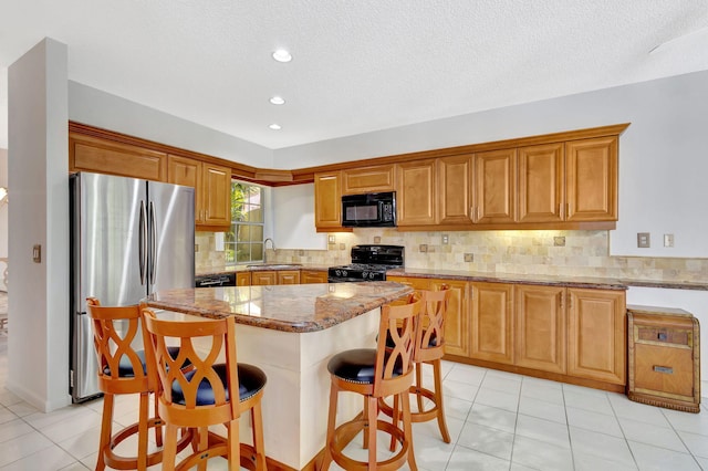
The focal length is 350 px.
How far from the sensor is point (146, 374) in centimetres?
174

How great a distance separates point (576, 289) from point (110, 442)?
11.2 ft

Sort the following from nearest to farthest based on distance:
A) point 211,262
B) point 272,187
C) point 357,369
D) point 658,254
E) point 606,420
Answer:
point 357,369 < point 606,420 < point 658,254 < point 211,262 < point 272,187

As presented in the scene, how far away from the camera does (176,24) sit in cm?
237

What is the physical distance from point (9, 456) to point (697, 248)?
5.15 metres

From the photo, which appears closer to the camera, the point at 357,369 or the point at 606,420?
the point at 357,369

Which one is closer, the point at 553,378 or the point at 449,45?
the point at 449,45

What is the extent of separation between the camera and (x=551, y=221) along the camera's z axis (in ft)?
10.9

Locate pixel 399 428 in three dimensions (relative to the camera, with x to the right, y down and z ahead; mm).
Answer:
(278, 1171, 2141)

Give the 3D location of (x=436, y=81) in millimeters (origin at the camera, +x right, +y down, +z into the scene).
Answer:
(741, -1387, 3172)

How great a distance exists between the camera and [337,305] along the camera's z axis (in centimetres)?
182

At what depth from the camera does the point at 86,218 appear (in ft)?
8.80

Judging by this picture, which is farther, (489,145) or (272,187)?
(272,187)

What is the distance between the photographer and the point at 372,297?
204 centimetres

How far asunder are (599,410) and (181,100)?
4.61 m

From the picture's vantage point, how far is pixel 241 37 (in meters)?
2.51

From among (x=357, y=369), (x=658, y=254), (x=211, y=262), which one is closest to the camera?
(x=357, y=369)

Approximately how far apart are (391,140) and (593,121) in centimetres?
215

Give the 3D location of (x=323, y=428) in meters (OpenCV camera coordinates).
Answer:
(-0.17, 1.05, 1.92)

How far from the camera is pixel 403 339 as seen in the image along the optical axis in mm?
1661

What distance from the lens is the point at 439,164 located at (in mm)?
3889

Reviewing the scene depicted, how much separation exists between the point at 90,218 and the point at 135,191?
0.40 m

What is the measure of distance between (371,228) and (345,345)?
2.65 m
